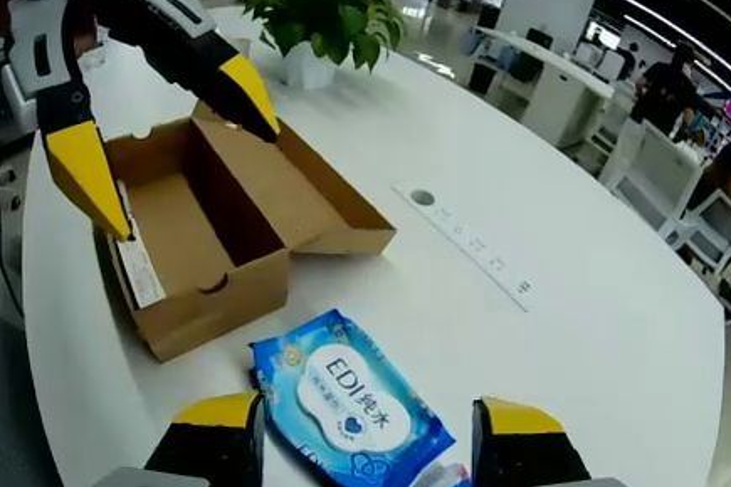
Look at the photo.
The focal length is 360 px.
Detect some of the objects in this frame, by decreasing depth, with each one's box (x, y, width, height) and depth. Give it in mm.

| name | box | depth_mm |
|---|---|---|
| white office chair | [581, 94, 53, 77] | 2402 |
| white office chair | [608, 123, 93, 114] | 1432 |
| open cardboard box | [106, 106, 289, 255] | 427 |

